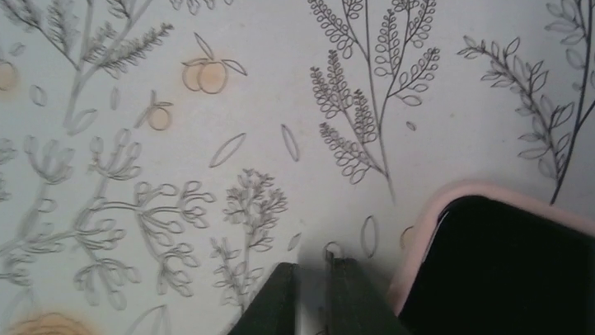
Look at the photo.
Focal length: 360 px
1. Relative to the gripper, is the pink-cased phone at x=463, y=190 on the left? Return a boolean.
false
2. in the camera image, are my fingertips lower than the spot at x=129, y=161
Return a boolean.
true
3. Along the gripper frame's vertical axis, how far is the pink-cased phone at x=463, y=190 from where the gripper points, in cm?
up 2.2 centimeters
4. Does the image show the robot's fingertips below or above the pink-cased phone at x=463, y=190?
below
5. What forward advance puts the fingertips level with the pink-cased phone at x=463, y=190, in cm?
about 1.0 centimeters
